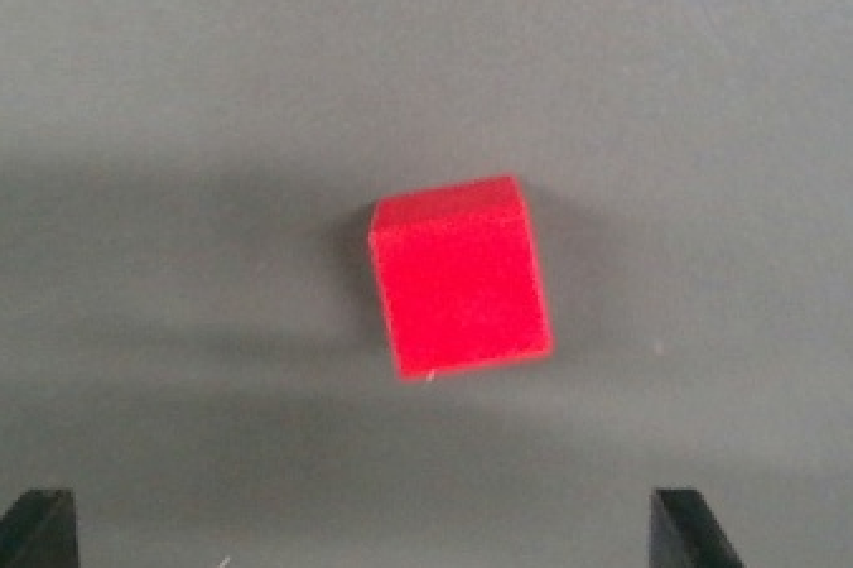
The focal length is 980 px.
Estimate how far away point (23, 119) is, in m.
0.243
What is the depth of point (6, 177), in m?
0.246
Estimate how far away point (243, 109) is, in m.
0.242
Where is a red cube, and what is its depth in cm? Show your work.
Position in the image: (455, 251)
Edges: (381, 292), (537, 263)
Size in pixels = √((537 − 381)² + (292 − 263)²) = 159 px
Real size ≈ 3.5 cm
Distance = focal length × real size / size in pixels = 980 × 3.5 / 159 = 21.6 cm
